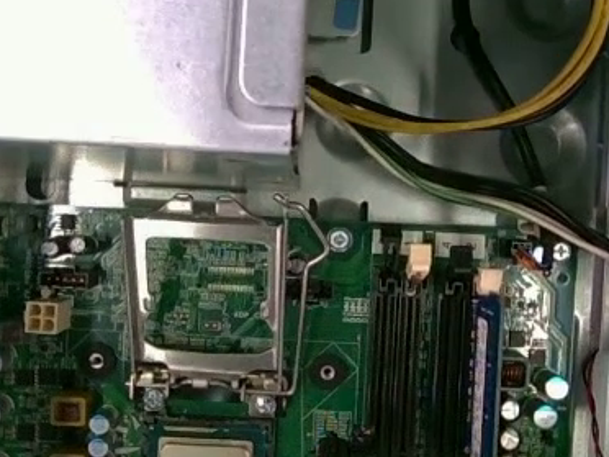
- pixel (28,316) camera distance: 7.9 inches.
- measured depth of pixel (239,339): 8.4 inches.
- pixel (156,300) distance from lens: 8.4 inches.
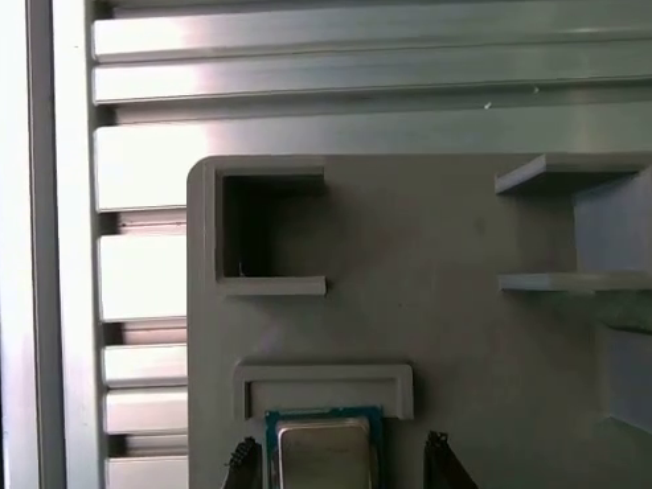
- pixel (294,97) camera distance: 7.6 inches.
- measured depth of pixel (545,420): 7.1 inches.
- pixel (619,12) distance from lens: 7.7 inches.
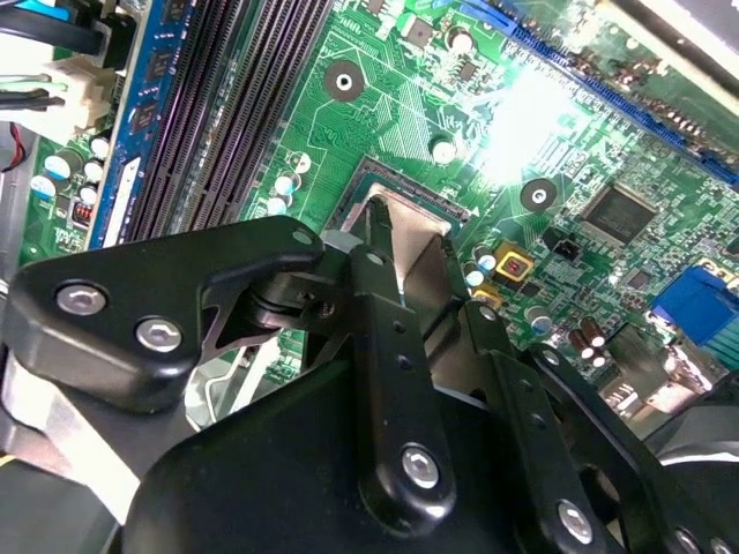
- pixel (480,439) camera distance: 3.3 inches.
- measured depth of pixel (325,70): 5.4 inches.
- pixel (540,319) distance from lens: 7.0 inches.
